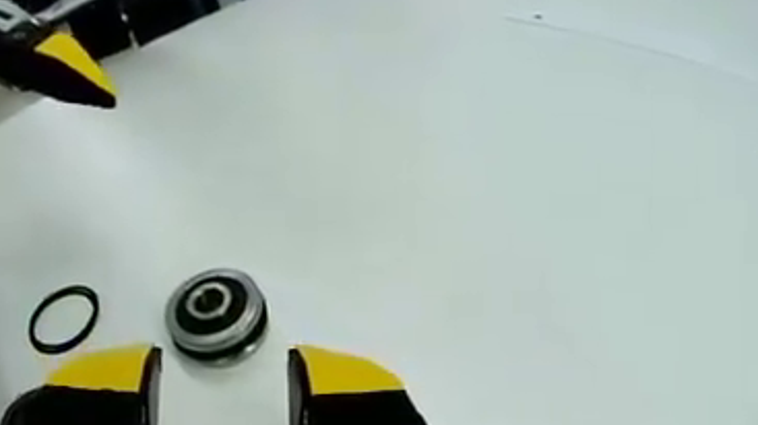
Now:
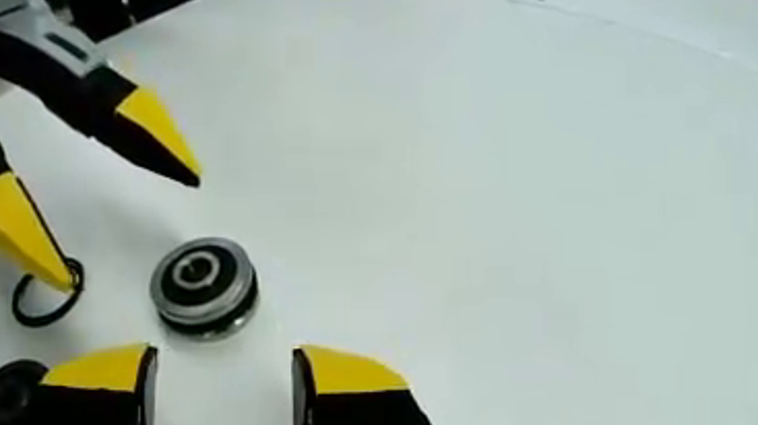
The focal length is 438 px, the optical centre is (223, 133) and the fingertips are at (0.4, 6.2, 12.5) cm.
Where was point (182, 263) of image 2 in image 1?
[195, 293]
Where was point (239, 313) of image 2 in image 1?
[250, 340]
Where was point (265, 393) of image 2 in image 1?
[271, 411]
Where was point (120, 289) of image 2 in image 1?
[134, 316]
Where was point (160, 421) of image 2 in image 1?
out of view
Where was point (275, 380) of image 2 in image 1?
[283, 401]
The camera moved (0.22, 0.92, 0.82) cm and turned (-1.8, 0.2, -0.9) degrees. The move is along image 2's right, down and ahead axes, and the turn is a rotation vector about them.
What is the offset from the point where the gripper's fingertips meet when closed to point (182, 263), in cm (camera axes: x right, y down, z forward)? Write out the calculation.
Same point in image 1: (195, 293)
Lens distortion: too large to triangulate
Depth ~ 17.1 cm
Right of the camera = (x - centre x) * depth / focal length = (182 - 223) * 17.1 / 438 = -1.6 cm
Down from the camera = (y - centre y) * depth / focal length = (263 - 133) * 17.1 / 438 = 5.1 cm
Offset = (right, down, depth) - fingertips = (-1.6, 5.1, 17.1) - (0.4, 6.2, 12.5) = (-2.0, -1.1, 4.6) cm
Between the fingers? no
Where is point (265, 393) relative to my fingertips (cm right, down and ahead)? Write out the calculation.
Same point in image 1: (271, 411)
Lens distortion: too large to triangulate
Depth ~ 13.2 cm
Right of the camera ~ 1.5 cm
Down from the camera ~ 9.0 cm
Offset = (right, down, depth) - fingertips = (1.5, 9.0, 13.2) - (0.4, 6.2, 12.5) = (1.1, 2.8, 0.7) cm
Between the fingers? no
